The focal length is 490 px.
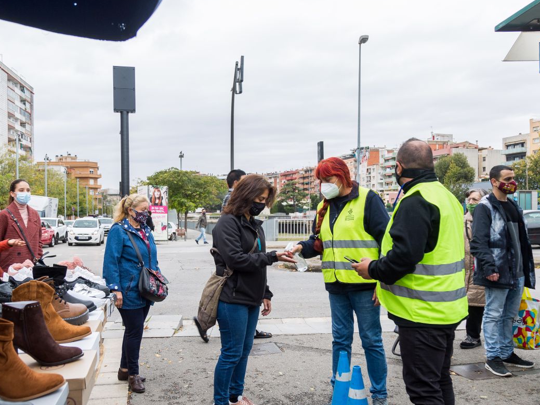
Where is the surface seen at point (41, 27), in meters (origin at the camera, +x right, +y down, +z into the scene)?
(-0.97, -0.75, 2.05)

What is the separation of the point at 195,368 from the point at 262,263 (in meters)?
2.10

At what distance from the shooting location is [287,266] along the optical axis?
1520 centimetres

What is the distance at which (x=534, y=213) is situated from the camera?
22010 millimetres

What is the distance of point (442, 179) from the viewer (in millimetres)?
78424

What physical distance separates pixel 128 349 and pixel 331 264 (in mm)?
1990

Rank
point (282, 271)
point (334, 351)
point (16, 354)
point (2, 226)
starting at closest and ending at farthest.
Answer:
point (16, 354)
point (334, 351)
point (2, 226)
point (282, 271)

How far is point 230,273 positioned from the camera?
136 inches

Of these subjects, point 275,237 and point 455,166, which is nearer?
point 275,237

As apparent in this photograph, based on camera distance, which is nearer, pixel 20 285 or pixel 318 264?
pixel 20 285

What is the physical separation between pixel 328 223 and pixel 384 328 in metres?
3.62

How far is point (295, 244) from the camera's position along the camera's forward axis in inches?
154

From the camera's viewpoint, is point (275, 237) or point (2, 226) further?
point (275, 237)

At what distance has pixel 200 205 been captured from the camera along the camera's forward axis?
47.2 m

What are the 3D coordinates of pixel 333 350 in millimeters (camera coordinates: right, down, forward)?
(495, 1157, 3820)

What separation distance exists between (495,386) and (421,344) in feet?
7.46

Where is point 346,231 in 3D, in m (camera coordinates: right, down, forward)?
(0.56, 0.21, 3.61)

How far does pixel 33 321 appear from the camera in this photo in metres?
2.19

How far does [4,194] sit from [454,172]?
195ft

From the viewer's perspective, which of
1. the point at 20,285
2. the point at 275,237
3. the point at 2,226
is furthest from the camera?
the point at 275,237

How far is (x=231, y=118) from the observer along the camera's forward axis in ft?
66.8

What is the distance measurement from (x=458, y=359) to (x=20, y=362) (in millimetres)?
4747

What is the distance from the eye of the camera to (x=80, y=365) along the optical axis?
230 cm
